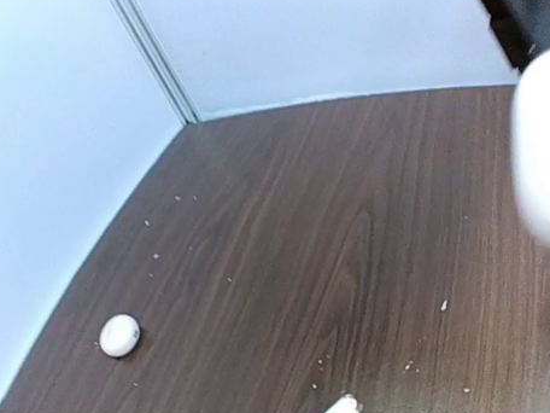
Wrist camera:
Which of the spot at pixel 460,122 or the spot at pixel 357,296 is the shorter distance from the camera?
the spot at pixel 357,296
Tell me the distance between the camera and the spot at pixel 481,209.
about 36.1 centimeters
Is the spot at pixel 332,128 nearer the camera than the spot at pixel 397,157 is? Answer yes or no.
no
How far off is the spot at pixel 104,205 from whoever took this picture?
about 65.5 centimeters
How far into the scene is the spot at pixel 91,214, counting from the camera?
about 63.0 centimeters
